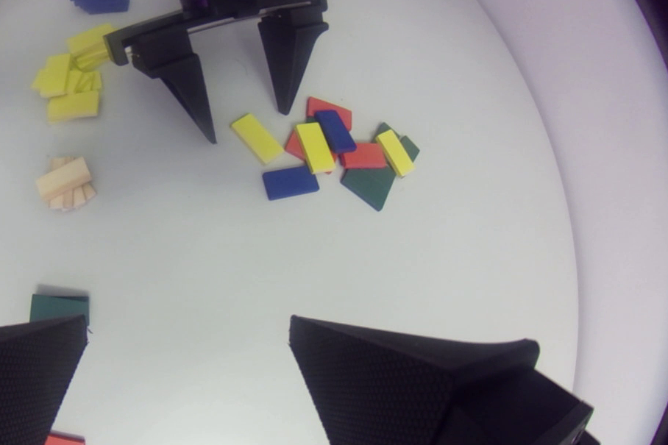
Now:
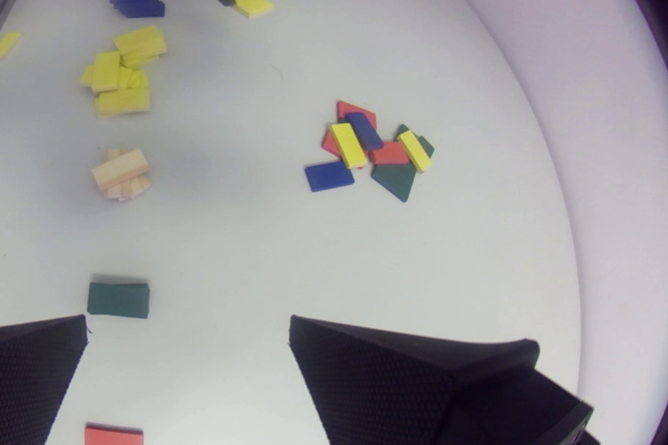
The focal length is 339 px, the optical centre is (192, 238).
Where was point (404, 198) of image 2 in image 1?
[379, 205]
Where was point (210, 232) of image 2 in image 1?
[154, 244]
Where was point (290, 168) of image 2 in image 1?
[247, 174]
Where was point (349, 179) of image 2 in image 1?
[314, 186]
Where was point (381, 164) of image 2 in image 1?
[353, 168]
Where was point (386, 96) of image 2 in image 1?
[369, 94]
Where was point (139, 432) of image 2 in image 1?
[81, 440]
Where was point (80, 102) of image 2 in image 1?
[34, 107]
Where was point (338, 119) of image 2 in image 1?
[306, 118]
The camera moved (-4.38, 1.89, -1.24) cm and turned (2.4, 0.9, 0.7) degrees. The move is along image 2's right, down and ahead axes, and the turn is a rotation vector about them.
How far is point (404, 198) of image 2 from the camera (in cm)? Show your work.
Match in image 1: (379, 205)
Lens distortion: too large to triangulate
Depth by eye ≈ 26.0 cm
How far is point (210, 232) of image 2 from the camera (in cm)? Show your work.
Match in image 1: (154, 244)
Lens distortion: small
Without the rotation = (154, 244) rotated by (-2.4, -0.9, -0.7) degrees = (149, 259)
Shift in x = 149 - 210 = -61 px
Pixels from centre = 149 - 192 = -43 px
Depth = (focal length * move right - pixels from centre * move ahead) / shift = (339 * (-4.38) - (-43) * (-1.24)) / (-61) = (-1484.82 - 53.32) / (-61) = -1538.14 / (-61) = 25.2 cm
